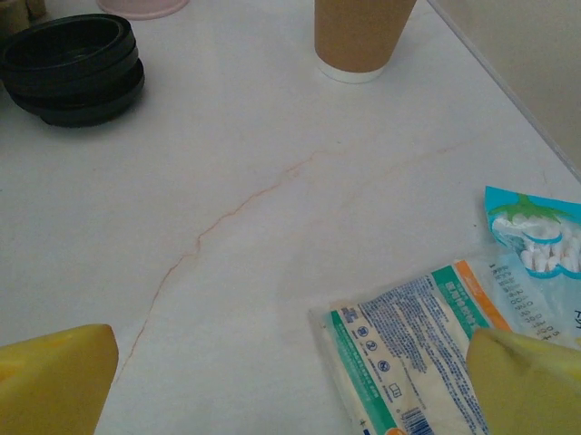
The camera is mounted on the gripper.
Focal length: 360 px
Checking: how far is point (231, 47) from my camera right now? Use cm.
31.8 cm
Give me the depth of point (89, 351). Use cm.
8.3 cm
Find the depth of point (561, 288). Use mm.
193 mm
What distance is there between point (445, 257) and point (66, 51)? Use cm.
31.1 cm
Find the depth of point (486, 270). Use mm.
200 mm
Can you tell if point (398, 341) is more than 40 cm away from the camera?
no
